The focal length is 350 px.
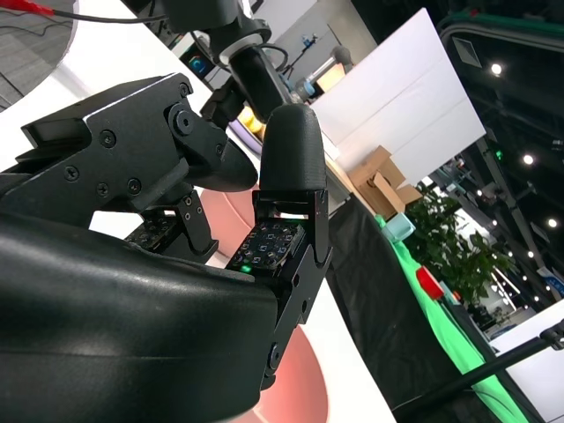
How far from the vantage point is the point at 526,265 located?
4.32 meters

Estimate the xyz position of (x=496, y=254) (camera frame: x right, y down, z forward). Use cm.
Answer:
(217.9, 41.6, 354.2)

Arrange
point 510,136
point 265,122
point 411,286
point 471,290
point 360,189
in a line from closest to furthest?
point 265,122, point 411,286, point 360,189, point 471,290, point 510,136

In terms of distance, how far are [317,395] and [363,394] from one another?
8.85 inches

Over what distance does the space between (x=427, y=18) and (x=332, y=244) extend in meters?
1.64

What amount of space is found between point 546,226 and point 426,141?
120.78 inches

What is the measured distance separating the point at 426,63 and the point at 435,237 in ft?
7.18

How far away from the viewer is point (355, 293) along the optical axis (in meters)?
1.02

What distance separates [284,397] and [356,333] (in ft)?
2.31

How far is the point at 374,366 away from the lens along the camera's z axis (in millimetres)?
865

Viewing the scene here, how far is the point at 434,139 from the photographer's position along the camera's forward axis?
7.991 feet

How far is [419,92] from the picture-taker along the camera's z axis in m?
2.24

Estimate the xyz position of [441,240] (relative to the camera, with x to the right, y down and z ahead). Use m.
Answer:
(1.710, 0.288, 3.785)

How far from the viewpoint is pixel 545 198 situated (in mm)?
4223

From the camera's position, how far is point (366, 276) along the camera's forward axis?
103.9cm

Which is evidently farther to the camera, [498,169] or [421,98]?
[498,169]

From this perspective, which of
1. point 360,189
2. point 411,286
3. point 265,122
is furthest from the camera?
point 360,189

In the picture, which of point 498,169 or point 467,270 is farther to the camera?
point 498,169

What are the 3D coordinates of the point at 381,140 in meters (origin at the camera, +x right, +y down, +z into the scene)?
(0.660, -0.500, 2.375)

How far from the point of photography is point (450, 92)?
2274 mm

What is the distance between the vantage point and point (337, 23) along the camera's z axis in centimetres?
386.6

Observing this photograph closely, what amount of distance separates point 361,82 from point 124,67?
1.88m
